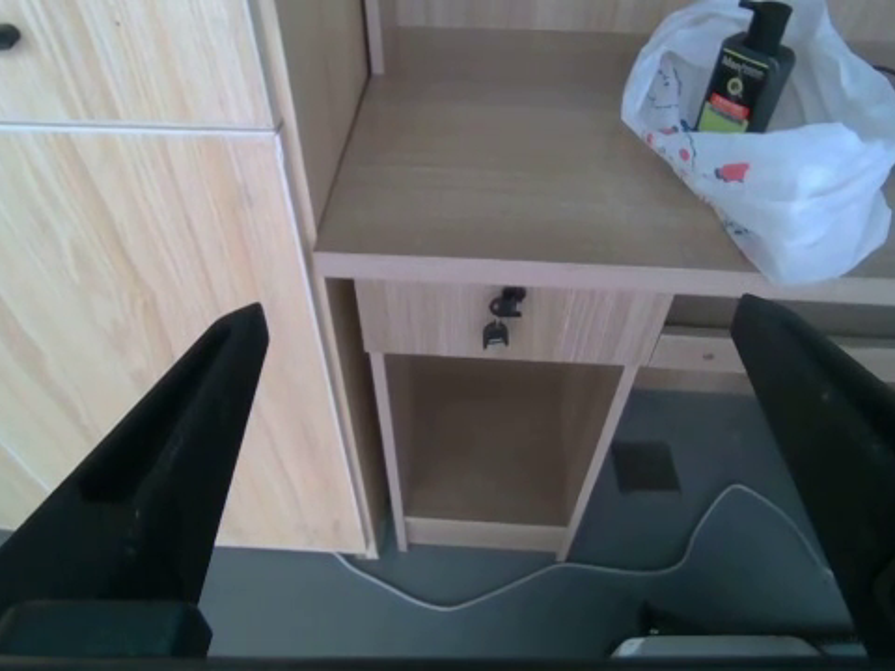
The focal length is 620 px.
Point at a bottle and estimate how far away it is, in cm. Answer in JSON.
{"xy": [752, 68], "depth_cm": 56.2}
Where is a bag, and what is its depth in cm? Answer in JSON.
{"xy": [789, 179], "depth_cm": 45.4}
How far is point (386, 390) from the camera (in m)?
0.70
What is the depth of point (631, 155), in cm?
61.0
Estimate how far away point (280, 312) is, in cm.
56.7
